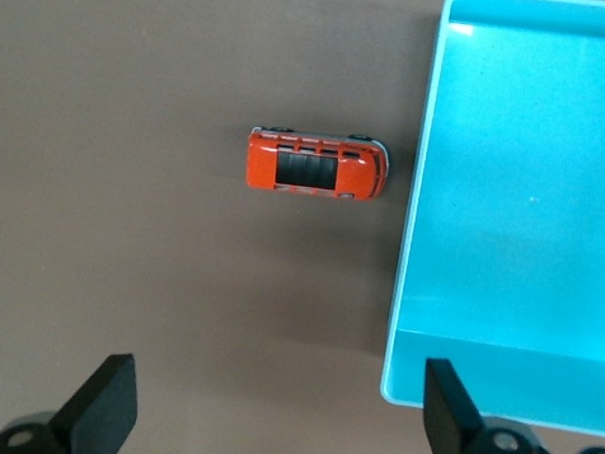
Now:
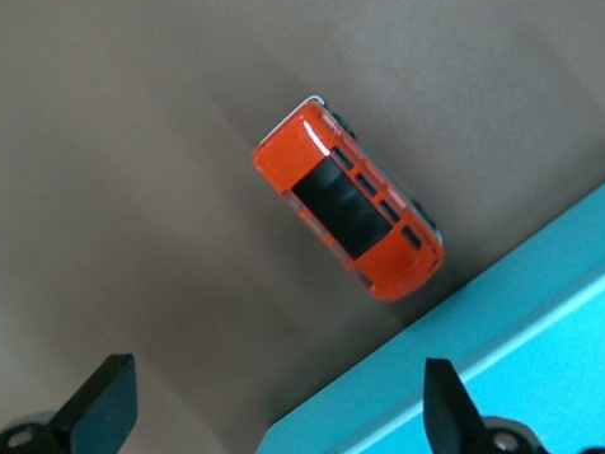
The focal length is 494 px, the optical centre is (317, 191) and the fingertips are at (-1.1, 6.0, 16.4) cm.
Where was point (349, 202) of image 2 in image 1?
[307, 164]
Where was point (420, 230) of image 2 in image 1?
[355, 148]
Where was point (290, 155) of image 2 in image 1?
[262, 166]
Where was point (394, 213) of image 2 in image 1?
[334, 150]
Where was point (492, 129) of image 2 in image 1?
[355, 65]
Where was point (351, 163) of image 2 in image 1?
[292, 145]
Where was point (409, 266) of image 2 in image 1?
[363, 169]
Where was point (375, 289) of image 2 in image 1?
[358, 194]
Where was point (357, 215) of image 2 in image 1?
[314, 167]
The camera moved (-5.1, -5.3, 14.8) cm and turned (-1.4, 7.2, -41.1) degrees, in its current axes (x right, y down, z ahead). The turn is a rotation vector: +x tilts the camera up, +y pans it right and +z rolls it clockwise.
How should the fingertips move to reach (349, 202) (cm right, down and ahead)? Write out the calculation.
In image 1: (307, 164)
Lens distortion: small
Corrected for the turn = (307, 164) rotated by (1.4, -7.2, 41.1) degrees = (274, 131)
Parallax in x = 274 - 349 = -75 px
Pixels from centre = 274 - 317 = -43 px
Depth = (focal length · move right - pixels from centre · move ahead) / parallax = (494 · (-5.1) - (-43) · 14.8) / (-75) = (-2519.4 - (-636.4)) / (-75) = -1883 / (-75) = 25.1 cm
Right of the camera = (x - centre x) · depth / focal length = (349 - 317) · 25.1 / 494 = 1.6 cm
Down from the camera = (y - centre y) · depth / focal length = (202 - 191) · 25.1 / 494 = 0.6 cm
Offset = (right, down, depth) - fingertips = (1.6, 0.6, 25.1) - (-1.1, 6.0, 16.4) = (2.7, -5.4, 8.7) cm
If I closed now, would that point be between the fingertips? no
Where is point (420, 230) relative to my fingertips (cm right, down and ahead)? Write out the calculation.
In image 1: (355, 148)
Lens distortion: small
Corrected for the turn = (355, 148) rotated by (1.4, -7.2, 41.1) degrees = (321, 151)
Parallax in x = 321 - 420 = -99 px
Pixels from centre = 321 - 317 = 4 px
Depth = (focal length · move right - pixels from centre · move ahead) / parallax = (494 · (-5.1) - 4 · 14.8) / (-99) = (-2519.4 - 59.2) / (-99) = -2578.6 / (-99) = 26.0 cm
Right of the camera = (x - centre x) · depth / focal length = (420 - 317) · 26.0 / 494 = 5.4 cm
Down from the camera = (y - centre y) · depth / focal length = (230 - 191) · 26.0 / 494 = 2.1 cm
Offset = (right, down, depth) - fingertips = (5.4, 2.1, 26.0) - (-1.1, 6.0, 16.4) = (6.5, -3.9, 9.6) cm
If I closed now, would that point be between the fingertips? no
